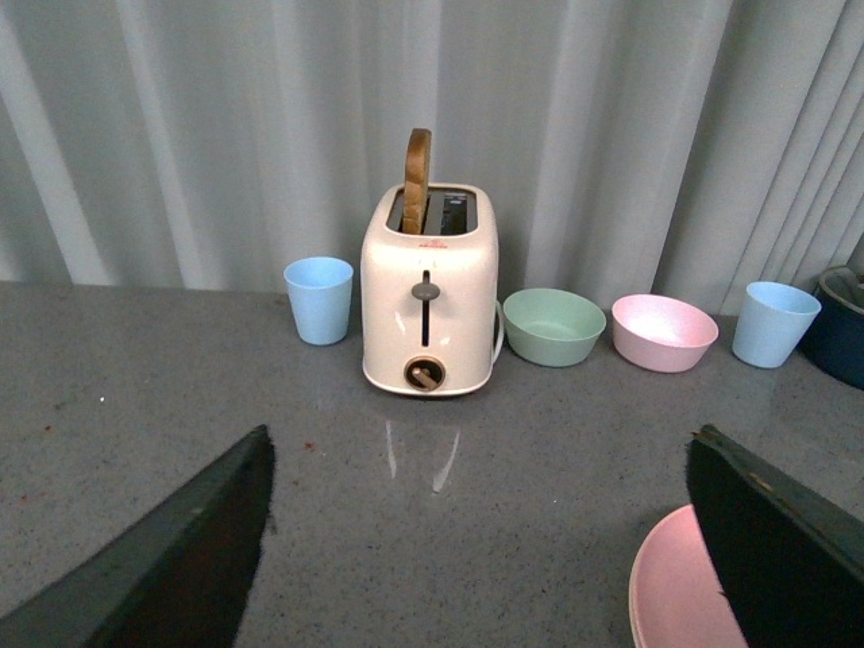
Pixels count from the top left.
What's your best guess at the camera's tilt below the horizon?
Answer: 30 degrees.
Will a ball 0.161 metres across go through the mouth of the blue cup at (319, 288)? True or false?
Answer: False.
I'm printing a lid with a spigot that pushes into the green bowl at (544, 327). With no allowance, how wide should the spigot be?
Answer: 0.118 metres.
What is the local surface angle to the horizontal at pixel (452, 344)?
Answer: 89 degrees.
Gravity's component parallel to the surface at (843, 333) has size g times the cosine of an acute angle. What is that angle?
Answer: 2 degrees.
